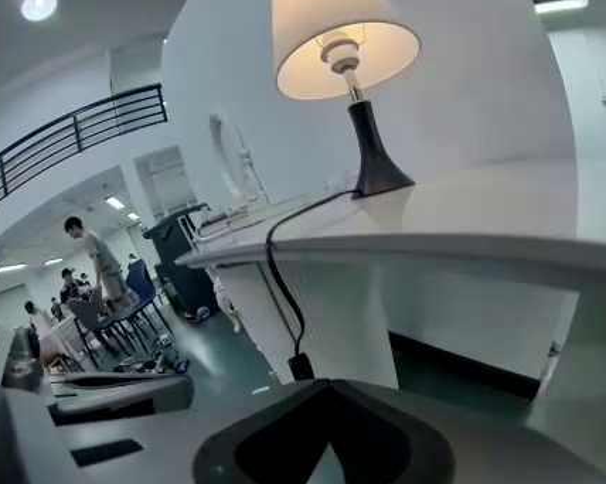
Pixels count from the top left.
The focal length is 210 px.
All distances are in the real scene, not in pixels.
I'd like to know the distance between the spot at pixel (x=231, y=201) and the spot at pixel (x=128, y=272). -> 1484 mm
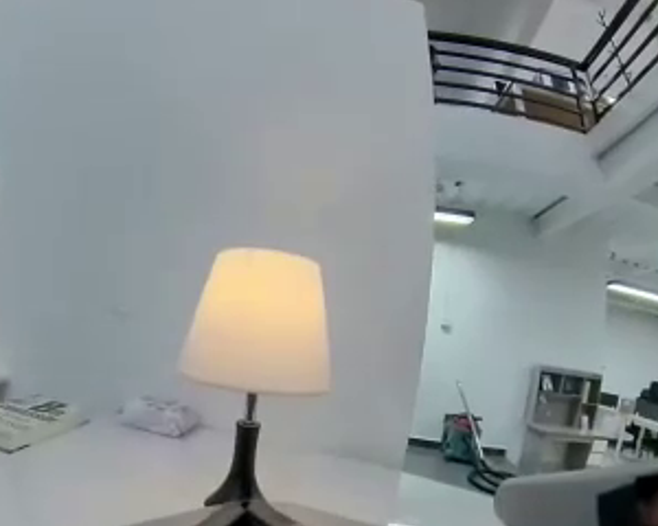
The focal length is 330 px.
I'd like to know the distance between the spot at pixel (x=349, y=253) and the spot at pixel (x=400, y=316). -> 185 mm
